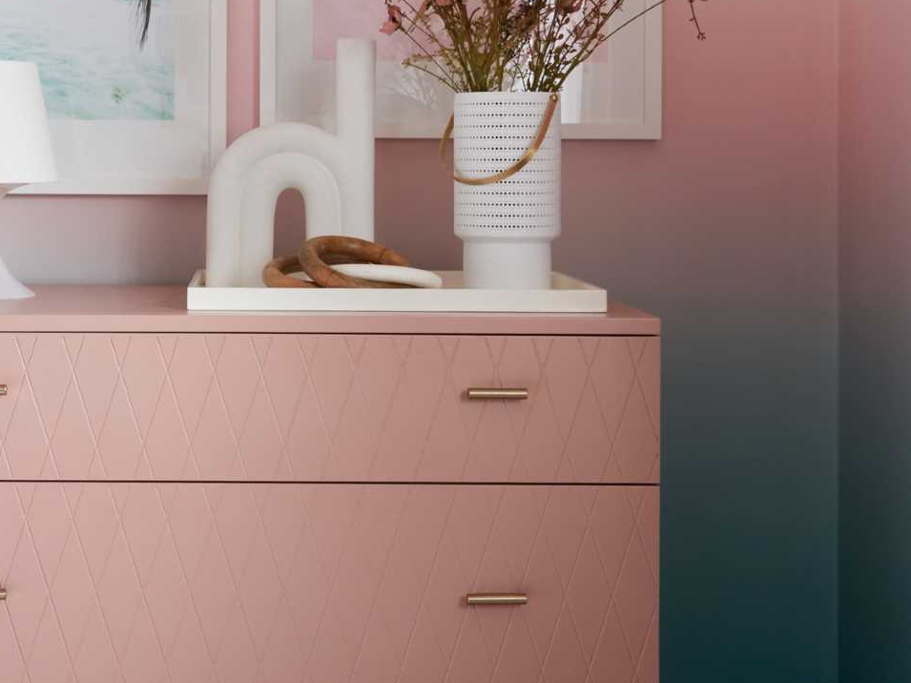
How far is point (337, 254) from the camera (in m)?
1.995
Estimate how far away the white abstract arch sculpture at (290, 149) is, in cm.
209.8
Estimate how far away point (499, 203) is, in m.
2.008
